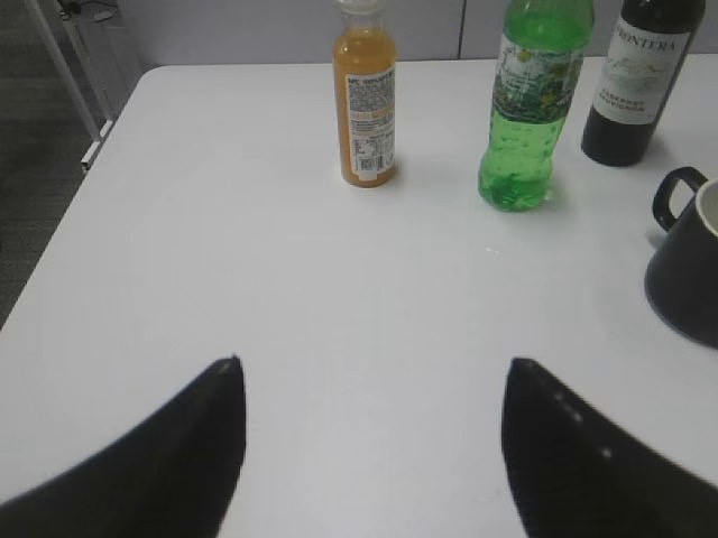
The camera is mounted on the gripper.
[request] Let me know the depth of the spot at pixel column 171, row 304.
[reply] ~429 mm
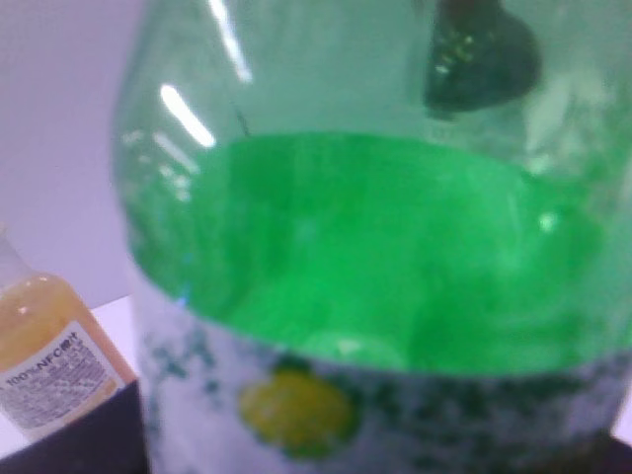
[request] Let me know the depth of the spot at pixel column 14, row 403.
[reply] ~209 mm
